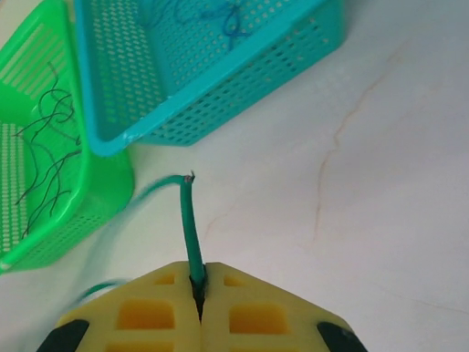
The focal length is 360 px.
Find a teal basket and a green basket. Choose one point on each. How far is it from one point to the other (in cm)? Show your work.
Teal basket: at (195, 23), depth ~ 44.5 cm
Green basket: at (36, 191), depth ~ 54.7 cm
Gap across the image ~ 33.0 cm
Depth gap = 54.7 - 44.5 = 10.2 cm
Total distance = sqrt(gap across the image**2 + depth gap**2) = sqrt(33.0**2 + 10.2**2) = 34.5 cm
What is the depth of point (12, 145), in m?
0.586
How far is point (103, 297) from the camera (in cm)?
7.2
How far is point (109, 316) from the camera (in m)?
0.065
